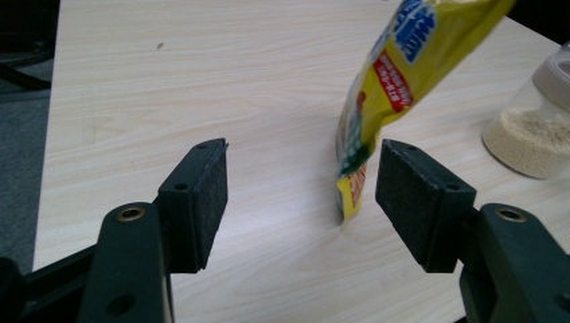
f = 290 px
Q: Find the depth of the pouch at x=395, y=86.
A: 14.9 cm
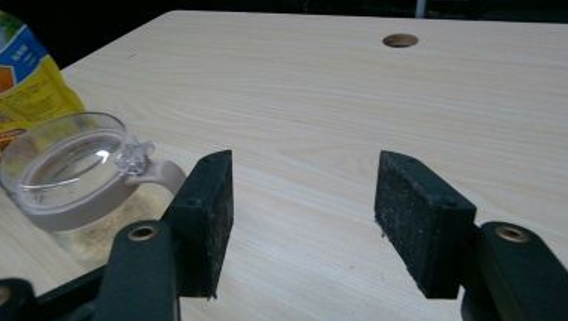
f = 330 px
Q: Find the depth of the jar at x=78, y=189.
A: 18.9 cm
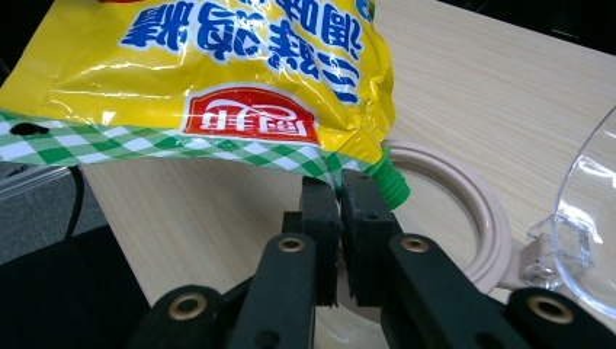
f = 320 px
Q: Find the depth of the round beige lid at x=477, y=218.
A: 12.3 cm
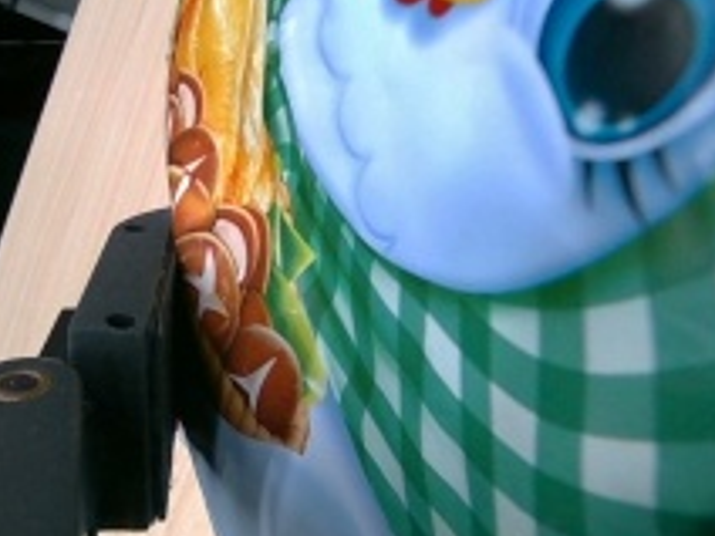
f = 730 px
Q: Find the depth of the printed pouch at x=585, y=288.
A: 5.5 cm
